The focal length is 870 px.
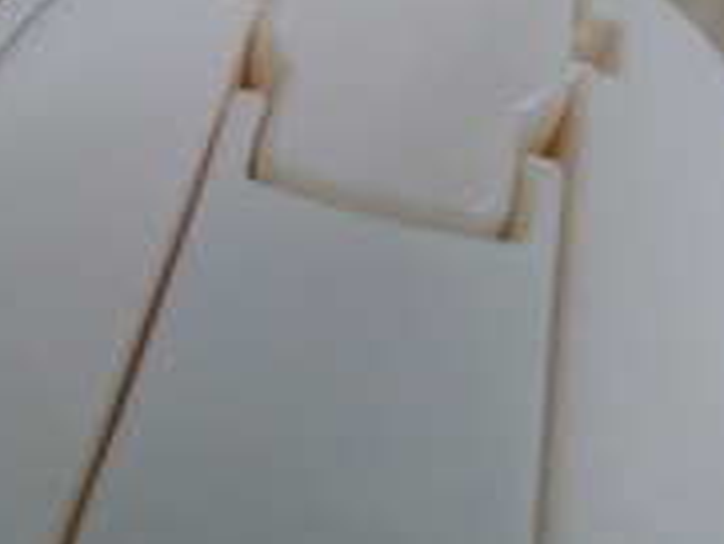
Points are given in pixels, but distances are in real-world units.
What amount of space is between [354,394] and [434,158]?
21mm

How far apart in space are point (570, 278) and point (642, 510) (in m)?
0.017

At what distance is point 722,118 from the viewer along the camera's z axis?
7.7 cm

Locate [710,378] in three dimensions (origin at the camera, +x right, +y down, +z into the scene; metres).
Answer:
(0.024, 0.007, 0.066)

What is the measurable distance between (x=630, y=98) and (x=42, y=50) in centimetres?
5.0

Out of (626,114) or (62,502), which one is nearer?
(62,502)

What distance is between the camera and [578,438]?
0.062 meters

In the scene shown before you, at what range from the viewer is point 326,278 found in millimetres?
64

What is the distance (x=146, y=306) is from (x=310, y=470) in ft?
0.055

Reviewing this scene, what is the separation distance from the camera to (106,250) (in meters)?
0.063

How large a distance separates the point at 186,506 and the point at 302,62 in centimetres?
3.7

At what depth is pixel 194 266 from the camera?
6.3cm

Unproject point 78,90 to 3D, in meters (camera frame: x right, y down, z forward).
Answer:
(-0.024, -0.015, 0.069)

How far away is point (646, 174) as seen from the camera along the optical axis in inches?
2.88

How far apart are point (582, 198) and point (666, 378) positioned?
15mm

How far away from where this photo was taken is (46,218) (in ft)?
0.210

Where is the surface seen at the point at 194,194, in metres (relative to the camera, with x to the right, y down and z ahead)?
(-0.013, -0.006, 0.067)

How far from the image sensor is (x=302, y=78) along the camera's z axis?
0.072 meters

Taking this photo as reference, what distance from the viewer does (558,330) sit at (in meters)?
0.065
